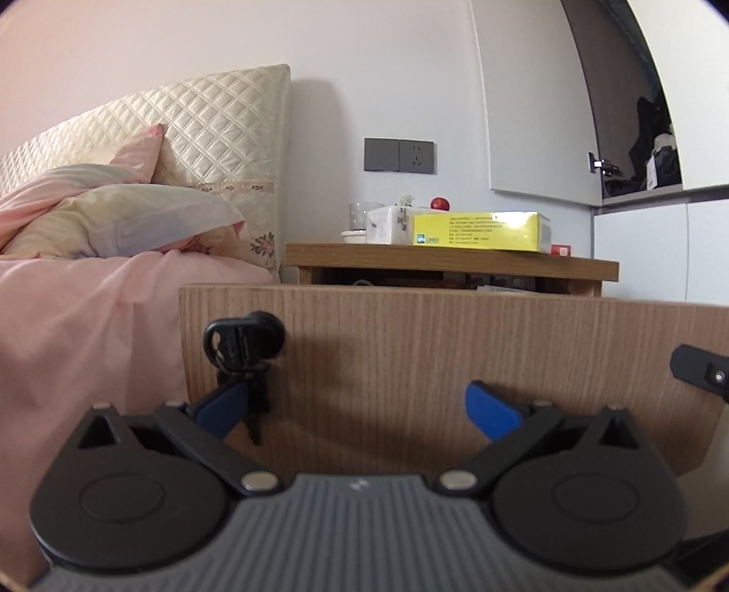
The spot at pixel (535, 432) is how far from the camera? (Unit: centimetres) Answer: approximately 7.4 centimetres
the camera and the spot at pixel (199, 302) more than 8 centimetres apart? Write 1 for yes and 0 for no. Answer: 1
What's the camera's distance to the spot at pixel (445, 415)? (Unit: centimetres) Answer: approximately 14.8 centimetres
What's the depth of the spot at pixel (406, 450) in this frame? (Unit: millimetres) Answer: approximately 151 millimetres
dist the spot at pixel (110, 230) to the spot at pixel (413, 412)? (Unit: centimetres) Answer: approximately 39.9 centimetres
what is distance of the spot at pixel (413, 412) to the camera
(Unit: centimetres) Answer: approximately 14.9 centimetres
